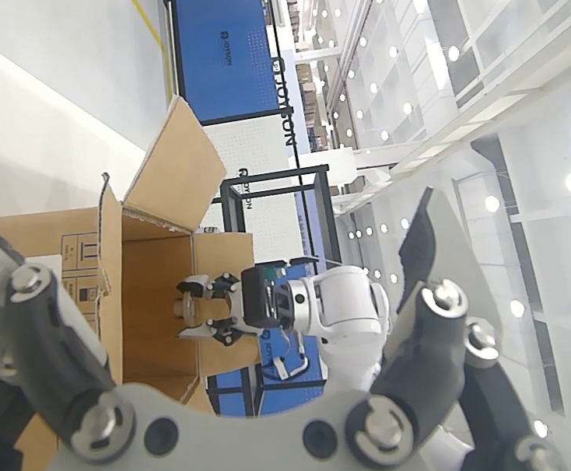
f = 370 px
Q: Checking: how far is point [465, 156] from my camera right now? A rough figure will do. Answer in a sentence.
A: From the lens, point [465, 156] is about 5.9 m away.
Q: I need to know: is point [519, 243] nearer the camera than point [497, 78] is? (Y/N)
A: N
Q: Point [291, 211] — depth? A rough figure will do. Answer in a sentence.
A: In this image, the depth of point [291, 211] is roughly 3.4 m.
